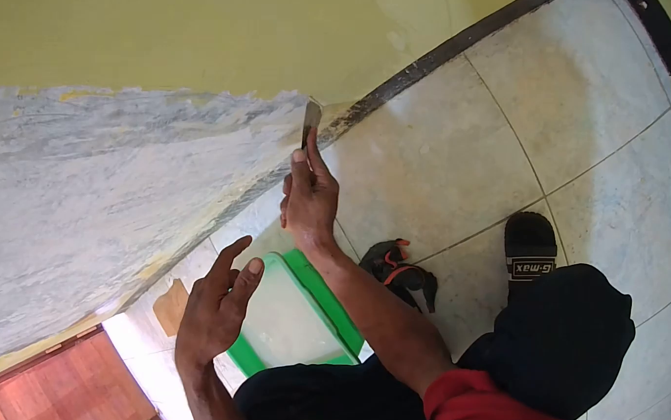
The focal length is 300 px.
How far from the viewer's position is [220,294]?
265 mm

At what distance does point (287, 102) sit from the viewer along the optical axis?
1.049ft

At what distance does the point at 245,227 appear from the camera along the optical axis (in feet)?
2.460

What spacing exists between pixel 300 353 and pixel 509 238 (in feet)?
1.789

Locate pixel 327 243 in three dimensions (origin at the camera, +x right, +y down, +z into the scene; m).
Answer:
(-0.010, 0.040, 0.353)

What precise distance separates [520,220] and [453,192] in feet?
0.444

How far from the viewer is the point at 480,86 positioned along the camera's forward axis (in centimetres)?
45.4

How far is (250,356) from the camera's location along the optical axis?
73.2 cm

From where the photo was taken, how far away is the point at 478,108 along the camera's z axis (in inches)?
18.29

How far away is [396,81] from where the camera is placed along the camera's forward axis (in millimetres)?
460

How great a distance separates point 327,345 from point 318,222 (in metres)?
0.433

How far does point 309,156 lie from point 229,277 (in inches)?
6.83

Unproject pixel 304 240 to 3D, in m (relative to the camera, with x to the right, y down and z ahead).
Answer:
(-0.036, 0.037, 0.355)

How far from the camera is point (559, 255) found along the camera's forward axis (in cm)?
42.9

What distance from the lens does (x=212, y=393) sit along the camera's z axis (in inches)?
9.86

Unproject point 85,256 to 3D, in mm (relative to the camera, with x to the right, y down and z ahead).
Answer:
(-375, 69, 332)
